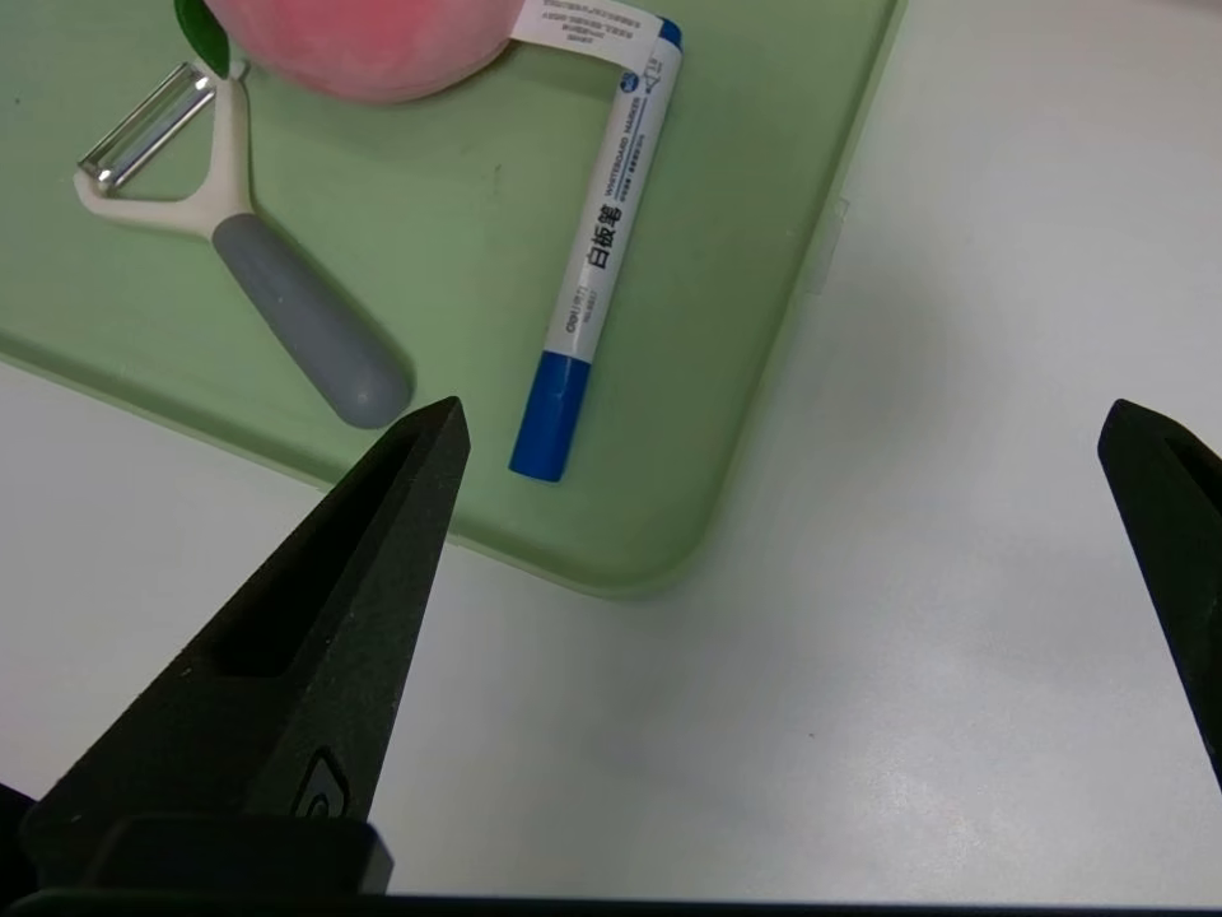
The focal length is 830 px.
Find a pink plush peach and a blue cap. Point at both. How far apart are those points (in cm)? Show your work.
Pink plush peach: at (365, 49), depth ~ 22.2 cm
Blue cap: at (564, 373), depth ~ 25.0 cm
Difference across the image ~ 9.8 cm
Depth difference = 25.0 - 22.2 = 2.8 cm
Distance = sqrt(difference across the image**2 + depth difference**2) = sqrt(9.8**2 + 2.8**2) = 10.2 cm
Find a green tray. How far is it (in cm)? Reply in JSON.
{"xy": [423, 192], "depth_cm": 27.3}
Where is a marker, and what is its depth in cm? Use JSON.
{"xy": [643, 87], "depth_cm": 24.8}
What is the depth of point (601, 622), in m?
0.261
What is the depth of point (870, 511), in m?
0.252
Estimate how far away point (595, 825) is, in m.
0.259
